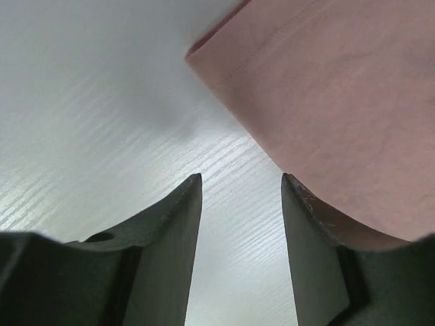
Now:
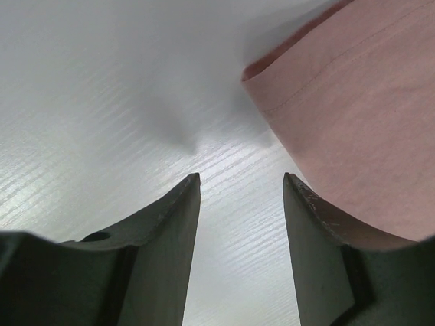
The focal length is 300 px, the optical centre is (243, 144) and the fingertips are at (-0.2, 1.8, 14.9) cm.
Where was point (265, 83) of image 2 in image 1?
[209, 57]
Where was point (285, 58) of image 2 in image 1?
[226, 30]
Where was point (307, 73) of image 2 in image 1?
[251, 44]
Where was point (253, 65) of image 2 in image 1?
[198, 41]
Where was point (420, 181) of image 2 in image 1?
[385, 149]
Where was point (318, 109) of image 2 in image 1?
[268, 81]
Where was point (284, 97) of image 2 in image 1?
[229, 70]
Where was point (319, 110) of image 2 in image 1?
[269, 82]
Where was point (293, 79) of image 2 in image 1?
[237, 51]
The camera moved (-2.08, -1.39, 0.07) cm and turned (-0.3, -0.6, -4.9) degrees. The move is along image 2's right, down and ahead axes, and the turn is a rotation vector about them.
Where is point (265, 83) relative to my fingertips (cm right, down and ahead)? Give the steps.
Same point in image 1: (209, 57)
Lens distortion: small
Without the rotation = (209, 57) rotated by (0.3, 0.6, 4.9) degrees = (220, 53)
Disparity in x = 220 - 265 = -45 px
Pixels from centre = 220 - 243 = -23 px
Depth = (focal length * move right - pixels from centre * move ahead) / disparity = (300 * (-2.08) - (-23) * 0.07) / (-45) = (-624 - (-1.61)) / (-45) = -622.39 / (-45) = 13.8 cm
Right of the camera = (x - centre x) * depth / focal length = (265 - 243) * 13.8 / 300 = 1.0 cm
Down from the camera = (y - centre y) * depth / focal length = (83 - 144) * 13.8 / 300 = -2.8 cm
Offset = (right, down, depth) - fingertips = (1.0, -2.8, 13.8) - (-0.2, 1.8, 14.9) = (1.2, -4.6, -1.1) cm
Would closing now pinch that exact spot? no
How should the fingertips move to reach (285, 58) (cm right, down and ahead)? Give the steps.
Same point in image 1: (226, 30)
Lens distortion: small
Without the rotation = (226, 30) rotated by (0.3, 0.6, 4.9) degrees = (239, 27)
Disparity in x = 239 - 285 = -46 px
Pixels from centre = 239 - 243 = -4 px
Depth = (focal length * move right - pixels from centre * move ahead) / disparity = (300 * (-2.08) - (-4) * 0.07) / (-46) = (-624 - (-0.28)) / (-46) = -623.72 / (-46) = 13.6 cm
Right of the camera = (x - centre x) * depth / focal length = (285 - 243) * 13.6 / 300 = 1.9 cm
Down from the camera = (y - centre y) * depth / focal length = (58 - 144) * 13.6 / 300 = -3.9 cm
Offset = (right, down, depth) - fingertips = (1.9, -3.9, 13.6) - (-0.2, 1.8, 14.9) = (2.1, -5.7, -1.3) cm
Would closing now pinch that exact spot? no
